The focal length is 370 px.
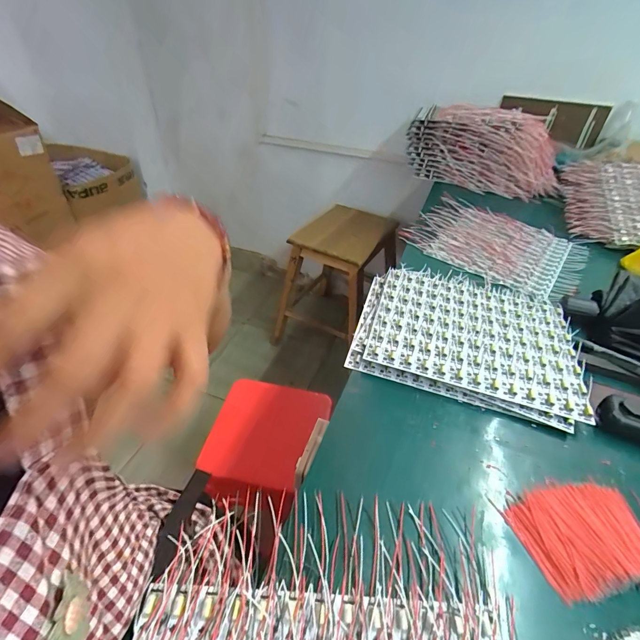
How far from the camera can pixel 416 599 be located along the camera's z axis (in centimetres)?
30.9

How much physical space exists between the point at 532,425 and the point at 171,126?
1.719 m

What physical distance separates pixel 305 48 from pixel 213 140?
0.684 meters

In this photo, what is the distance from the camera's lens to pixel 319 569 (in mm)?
314

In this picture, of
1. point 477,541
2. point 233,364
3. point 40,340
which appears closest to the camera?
point 40,340

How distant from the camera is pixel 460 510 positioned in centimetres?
37.2

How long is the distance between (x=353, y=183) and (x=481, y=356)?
3.758ft

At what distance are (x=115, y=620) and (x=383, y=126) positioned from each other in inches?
45.86

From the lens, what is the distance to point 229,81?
1320mm

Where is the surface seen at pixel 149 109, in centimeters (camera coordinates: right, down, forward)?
(-72.5, -89.4, 155.0)

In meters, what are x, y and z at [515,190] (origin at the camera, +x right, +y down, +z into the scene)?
(0.523, -0.347, 0.979)

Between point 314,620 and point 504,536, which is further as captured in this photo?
point 504,536

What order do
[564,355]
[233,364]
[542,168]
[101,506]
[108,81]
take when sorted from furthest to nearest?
1. [108,81]
2. [233,364]
3. [542,168]
4. [564,355]
5. [101,506]

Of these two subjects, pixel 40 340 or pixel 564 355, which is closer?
pixel 40 340

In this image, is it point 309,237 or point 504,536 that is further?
point 309,237

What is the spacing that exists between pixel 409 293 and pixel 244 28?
110.8cm

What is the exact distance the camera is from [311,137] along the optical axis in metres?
1.299

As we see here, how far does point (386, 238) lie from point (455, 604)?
1.086 meters

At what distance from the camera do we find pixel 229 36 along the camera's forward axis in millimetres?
1212

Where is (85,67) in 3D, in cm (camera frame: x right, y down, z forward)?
(-96.0, -103.3, 149.5)

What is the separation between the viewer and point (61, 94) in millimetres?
1547

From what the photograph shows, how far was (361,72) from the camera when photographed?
32.30 inches

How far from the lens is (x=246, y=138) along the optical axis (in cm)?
144.0
